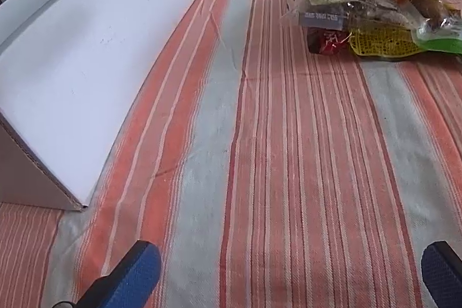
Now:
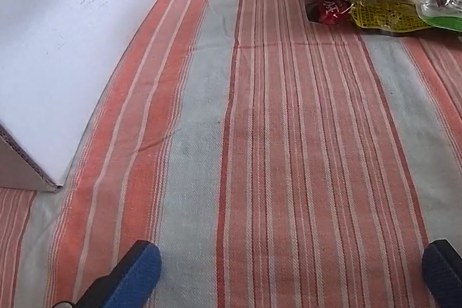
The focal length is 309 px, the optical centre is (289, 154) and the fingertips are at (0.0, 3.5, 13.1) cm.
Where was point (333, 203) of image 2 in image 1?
[324, 221]
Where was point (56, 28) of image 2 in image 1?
[79, 66]
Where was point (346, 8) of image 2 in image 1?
[345, 37]
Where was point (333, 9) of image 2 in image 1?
[332, 39]
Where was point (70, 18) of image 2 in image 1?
[91, 57]
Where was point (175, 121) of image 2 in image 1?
[188, 150]
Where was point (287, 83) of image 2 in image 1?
[288, 112]
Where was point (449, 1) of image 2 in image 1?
[444, 23]
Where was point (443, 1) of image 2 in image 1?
[438, 24]
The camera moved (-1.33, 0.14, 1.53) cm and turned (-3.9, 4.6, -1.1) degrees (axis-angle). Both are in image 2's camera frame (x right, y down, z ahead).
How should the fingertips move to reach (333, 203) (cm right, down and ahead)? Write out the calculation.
In image 1: (324, 221)
Lens distortion: small
With the camera's turn undone = (324, 221) rotated by (3.9, -4.6, 1.1) degrees = (298, 199)
Parallax in x = 298 - 333 = -35 px
Pixels from centre = 298 - 289 = 9 px
Depth = (focal length · move right - pixels from centre · move ahead) / parallax = (309 · (-1.33) - 9 · 1.53) / (-35) = (-410.97 - 13.77) / (-35) = -424.74 / (-35) = 12.1 cm
Right of the camera = (x - centre x) · depth / focal length = (333 - 289) · 12.1 / 309 = 1.7 cm
Down from the camera = (y - centre y) · depth / focal length = (203 - 154) · 12.1 / 309 = 1.9 cm
From the fingertips = (right, down, depth) - fingertips = (1.7, 1.9, 12.1) - (0.0, 3.5, 13.1) = (1.7, -1.6, -1.0) cm
Between the fingers? maybe
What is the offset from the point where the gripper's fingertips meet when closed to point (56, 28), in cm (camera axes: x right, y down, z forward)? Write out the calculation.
In image 1: (79, 66)
Lens distortion: too large to triangulate
Depth by eye ≈ 11.1 cm
Right of the camera ≈ -11.5 cm
Down from the camera ≈ -6.2 cm
From the fingertips = (right, down, depth) - fingertips = (-11.5, -6.2, 11.1) - (0.0, 3.5, 13.1) = (-11.5, -9.7, -2.0) cm
Between the fingers? no
